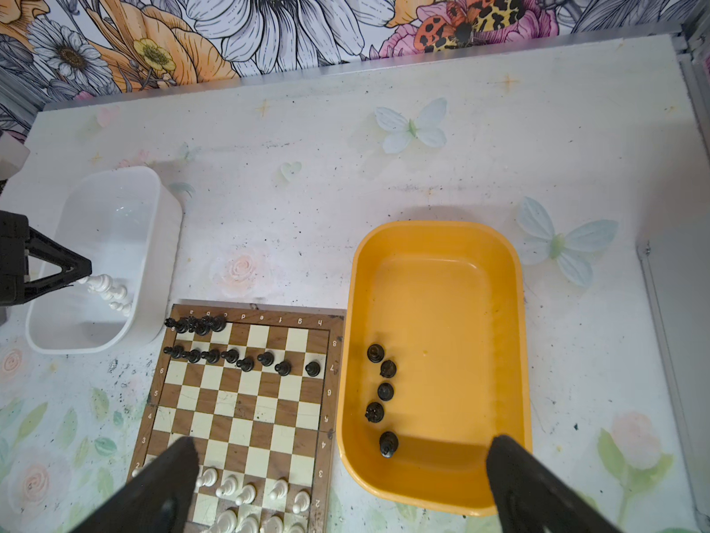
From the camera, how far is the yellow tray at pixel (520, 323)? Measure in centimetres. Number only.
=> 27.3
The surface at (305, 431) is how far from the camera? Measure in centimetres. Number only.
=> 31.6
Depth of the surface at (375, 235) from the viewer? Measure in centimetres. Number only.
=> 32.8
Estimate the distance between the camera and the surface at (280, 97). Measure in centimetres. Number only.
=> 51.2
